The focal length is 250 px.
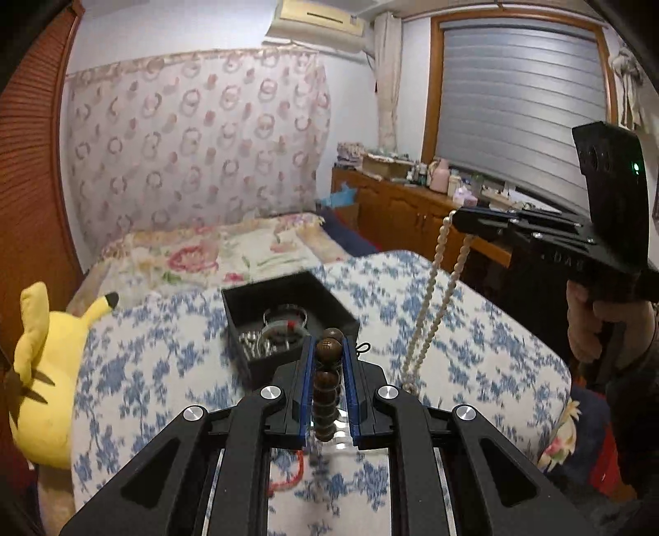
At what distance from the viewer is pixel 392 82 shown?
1.686m

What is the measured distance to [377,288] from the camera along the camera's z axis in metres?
0.436

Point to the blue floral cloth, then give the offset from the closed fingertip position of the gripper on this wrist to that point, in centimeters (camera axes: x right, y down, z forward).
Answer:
(473, 351), offset (21.0, 6.7, 18.5)

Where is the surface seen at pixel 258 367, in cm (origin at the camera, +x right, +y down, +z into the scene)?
(-6.8, 8.3, 22.4)

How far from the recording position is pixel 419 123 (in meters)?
1.741

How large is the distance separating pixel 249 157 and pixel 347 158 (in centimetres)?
88.2

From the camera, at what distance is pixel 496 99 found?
1.138m

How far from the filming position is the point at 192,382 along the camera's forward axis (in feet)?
0.790

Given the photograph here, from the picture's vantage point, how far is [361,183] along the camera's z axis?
195.7cm

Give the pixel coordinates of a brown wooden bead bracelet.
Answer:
(325, 383)

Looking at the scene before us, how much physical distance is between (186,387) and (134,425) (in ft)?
0.267

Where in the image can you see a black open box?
(288,317)

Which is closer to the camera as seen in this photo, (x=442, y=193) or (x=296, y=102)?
(x=442, y=193)

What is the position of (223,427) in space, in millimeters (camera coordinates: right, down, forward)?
(-34, 47, 67)

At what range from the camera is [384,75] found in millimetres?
1667

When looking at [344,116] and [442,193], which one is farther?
[344,116]

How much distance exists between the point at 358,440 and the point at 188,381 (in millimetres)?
253

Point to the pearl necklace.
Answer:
(429, 289)

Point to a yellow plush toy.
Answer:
(45, 371)

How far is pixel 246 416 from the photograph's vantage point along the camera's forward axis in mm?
66

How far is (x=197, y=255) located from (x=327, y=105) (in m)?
1.757

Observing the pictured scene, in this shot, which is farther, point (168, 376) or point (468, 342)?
point (468, 342)
